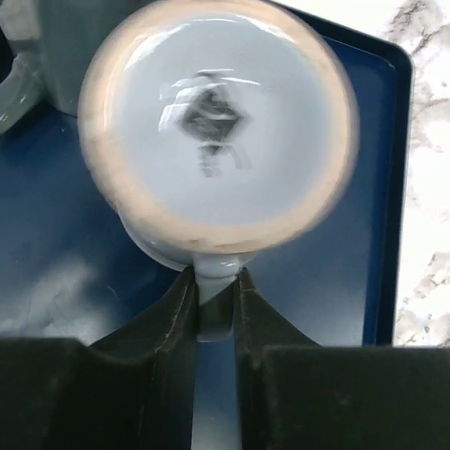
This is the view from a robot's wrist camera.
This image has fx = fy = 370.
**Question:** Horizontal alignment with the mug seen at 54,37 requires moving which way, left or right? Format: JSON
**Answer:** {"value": "left"}

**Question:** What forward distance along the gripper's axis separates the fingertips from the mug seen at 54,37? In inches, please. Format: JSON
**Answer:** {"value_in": 1.6}

